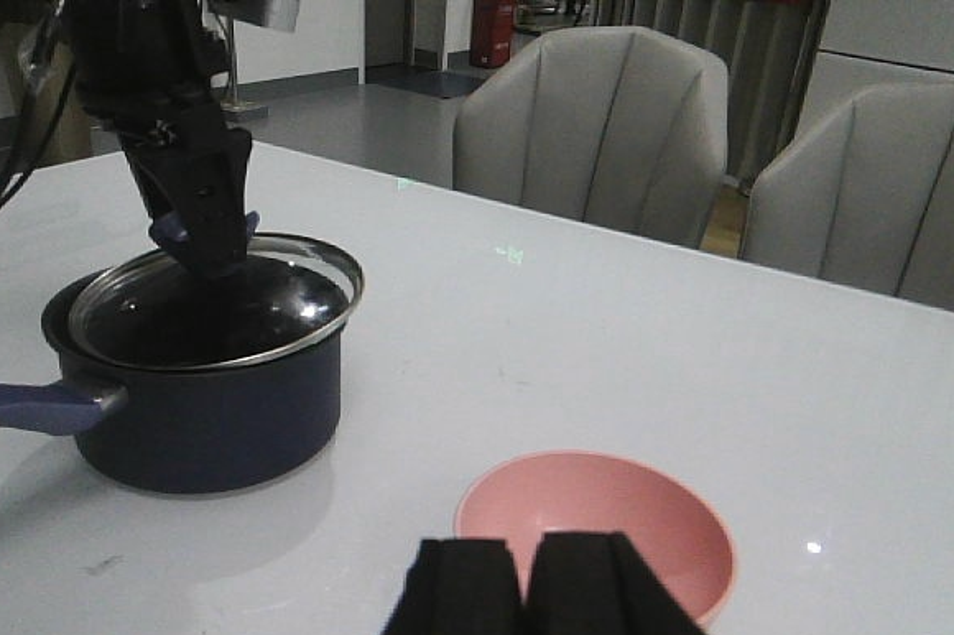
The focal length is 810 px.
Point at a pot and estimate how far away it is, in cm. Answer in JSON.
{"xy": [178, 402], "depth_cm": 43.4}
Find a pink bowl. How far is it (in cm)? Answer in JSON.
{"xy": [563, 489], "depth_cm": 44.7}
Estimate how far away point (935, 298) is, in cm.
122.1
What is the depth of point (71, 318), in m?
0.463
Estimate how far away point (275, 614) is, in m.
0.401
